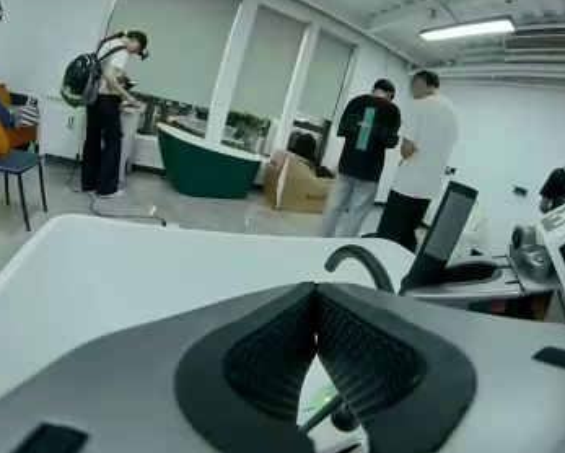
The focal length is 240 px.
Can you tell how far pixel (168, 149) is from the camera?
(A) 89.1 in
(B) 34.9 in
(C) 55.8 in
A

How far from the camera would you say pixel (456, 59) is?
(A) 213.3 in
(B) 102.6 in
B

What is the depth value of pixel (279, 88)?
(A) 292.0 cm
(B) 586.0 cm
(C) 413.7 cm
A

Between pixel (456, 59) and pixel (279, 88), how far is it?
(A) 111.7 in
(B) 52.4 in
A

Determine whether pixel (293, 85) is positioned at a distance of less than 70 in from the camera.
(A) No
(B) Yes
A

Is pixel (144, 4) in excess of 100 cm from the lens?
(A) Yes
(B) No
A

